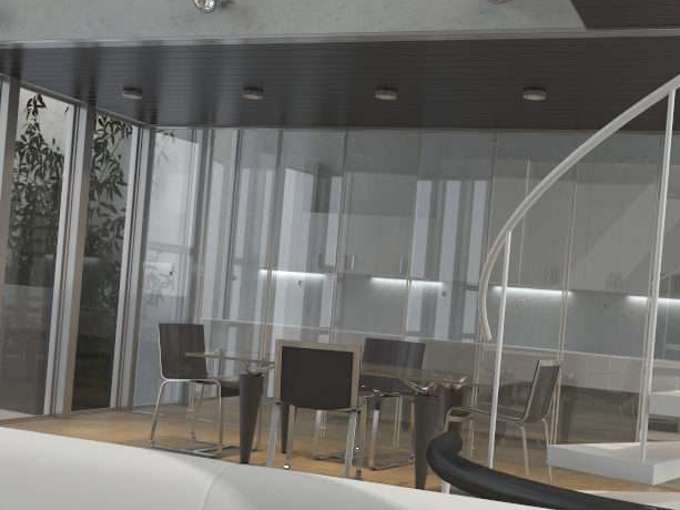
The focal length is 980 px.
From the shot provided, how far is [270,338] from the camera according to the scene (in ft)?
28.8

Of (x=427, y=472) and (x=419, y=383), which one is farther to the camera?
(x=419, y=383)

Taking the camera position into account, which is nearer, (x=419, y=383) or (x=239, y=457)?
(x=239, y=457)

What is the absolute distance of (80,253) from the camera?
859 centimetres

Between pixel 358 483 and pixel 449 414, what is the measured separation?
13.1 feet

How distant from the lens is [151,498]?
264 cm

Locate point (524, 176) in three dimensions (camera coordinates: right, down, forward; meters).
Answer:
(1.49, -0.63, 7.94)

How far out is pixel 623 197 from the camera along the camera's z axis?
7608 mm

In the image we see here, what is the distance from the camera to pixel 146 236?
940 centimetres

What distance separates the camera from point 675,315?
24.2 feet

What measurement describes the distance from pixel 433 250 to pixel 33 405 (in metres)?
3.57

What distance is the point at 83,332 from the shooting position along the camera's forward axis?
29.1 feet

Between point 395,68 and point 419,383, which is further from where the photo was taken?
point 419,383

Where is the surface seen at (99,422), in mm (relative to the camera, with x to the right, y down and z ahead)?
(-2033, 1426, 8399)

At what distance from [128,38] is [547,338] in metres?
3.90

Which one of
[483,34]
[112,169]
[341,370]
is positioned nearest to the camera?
[483,34]

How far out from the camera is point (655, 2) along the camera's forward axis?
4.57m

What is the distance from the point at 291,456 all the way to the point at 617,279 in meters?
2.89

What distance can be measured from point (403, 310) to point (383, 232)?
2.29 feet

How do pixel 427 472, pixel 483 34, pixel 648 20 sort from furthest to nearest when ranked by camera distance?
pixel 427 472 → pixel 483 34 → pixel 648 20

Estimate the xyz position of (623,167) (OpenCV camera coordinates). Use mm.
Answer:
(2222, -682, 7627)

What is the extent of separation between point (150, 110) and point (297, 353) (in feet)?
11.1

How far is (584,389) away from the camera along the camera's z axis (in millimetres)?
7627
